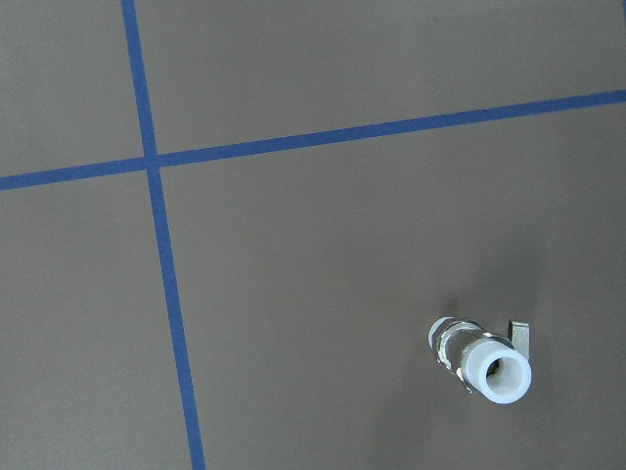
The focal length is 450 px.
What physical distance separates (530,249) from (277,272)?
8.18 inches

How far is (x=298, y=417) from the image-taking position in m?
0.363

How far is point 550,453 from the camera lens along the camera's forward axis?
1.232 ft

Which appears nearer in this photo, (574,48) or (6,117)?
(6,117)

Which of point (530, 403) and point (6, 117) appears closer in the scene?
point (6, 117)

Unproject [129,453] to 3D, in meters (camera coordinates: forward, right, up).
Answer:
(0.356, -0.144, -0.170)

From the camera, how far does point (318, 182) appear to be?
361mm

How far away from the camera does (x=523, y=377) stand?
0.273 m

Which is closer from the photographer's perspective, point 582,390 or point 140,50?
point 140,50

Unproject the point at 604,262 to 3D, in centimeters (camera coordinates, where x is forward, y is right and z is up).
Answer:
(37.6, 24.2, -2.1)

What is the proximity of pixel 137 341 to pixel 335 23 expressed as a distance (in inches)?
11.60

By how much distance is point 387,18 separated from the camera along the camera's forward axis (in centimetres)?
36.2

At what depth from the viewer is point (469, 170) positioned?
14.49 inches

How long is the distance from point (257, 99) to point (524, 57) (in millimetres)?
220

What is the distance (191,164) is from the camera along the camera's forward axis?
0.356 meters

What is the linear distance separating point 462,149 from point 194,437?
0.314 m

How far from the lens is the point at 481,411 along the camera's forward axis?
1.220 feet

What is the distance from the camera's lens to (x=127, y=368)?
1.165 feet

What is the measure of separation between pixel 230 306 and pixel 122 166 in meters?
0.137

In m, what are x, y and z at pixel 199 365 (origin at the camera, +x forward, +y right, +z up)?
(0.358, -0.090, -0.101)

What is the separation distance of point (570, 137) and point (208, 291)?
31.9 cm
